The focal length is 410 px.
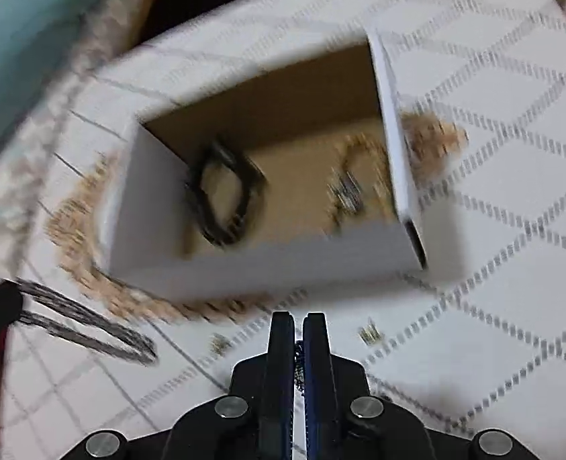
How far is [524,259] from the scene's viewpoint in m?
0.20

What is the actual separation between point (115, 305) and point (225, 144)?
0.511 feet

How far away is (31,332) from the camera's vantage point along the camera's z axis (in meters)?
0.35

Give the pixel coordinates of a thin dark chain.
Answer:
(299, 371)

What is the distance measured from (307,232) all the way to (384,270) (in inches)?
2.42

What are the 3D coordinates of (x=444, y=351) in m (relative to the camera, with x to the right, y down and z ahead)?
(0.083, 0.064, 0.197)

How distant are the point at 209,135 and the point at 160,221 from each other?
2.82 inches

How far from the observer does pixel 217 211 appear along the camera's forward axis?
0.30 meters

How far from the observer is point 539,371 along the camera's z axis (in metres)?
0.17

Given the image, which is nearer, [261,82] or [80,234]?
[261,82]

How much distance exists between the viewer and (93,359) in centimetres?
29.9

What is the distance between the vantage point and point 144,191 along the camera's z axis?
0.898ft

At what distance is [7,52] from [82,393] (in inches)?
18.93

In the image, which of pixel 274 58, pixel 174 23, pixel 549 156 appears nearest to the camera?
pixel 549 156

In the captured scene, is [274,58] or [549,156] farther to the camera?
[274,58]

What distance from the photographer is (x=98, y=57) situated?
0.58m

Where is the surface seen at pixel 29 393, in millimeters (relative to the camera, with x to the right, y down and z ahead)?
(-242, 157, 319)

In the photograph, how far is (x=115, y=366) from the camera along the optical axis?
287 millimetres
